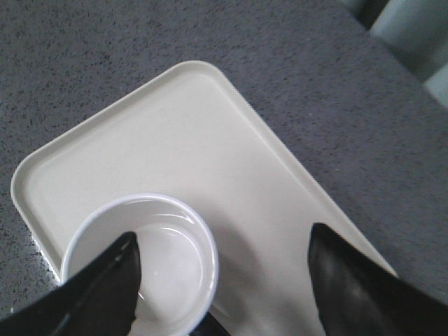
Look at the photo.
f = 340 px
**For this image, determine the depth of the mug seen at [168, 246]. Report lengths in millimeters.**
297 millimeters

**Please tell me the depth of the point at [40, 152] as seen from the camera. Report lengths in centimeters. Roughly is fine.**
31 centimeters

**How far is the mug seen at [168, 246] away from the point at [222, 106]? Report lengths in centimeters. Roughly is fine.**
14 centimeters

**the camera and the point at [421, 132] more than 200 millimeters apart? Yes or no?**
yes

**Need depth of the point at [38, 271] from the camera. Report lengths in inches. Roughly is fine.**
11 inches

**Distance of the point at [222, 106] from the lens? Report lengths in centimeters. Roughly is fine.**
34 centimeters

